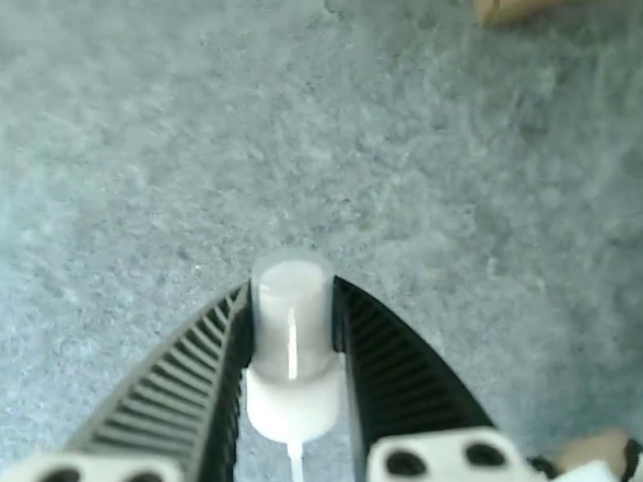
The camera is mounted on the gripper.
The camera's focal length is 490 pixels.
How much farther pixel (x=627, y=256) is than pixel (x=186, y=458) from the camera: 14.8 centimeters.
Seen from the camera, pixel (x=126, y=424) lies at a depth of 8.4 centimeters.
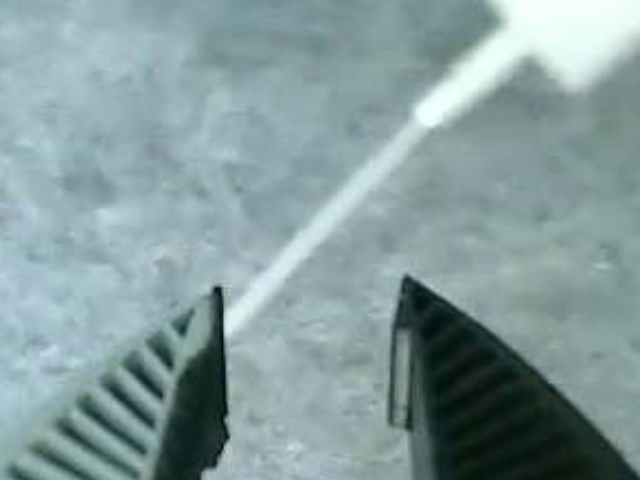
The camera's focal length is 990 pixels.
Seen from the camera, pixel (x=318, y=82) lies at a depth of 15.5 centimeters.
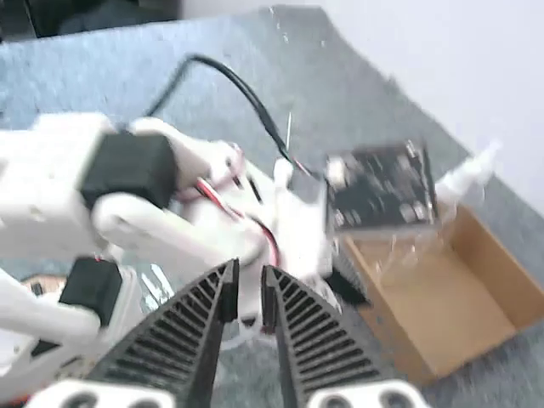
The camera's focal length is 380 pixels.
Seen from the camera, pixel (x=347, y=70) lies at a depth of 66.2 centimeters.
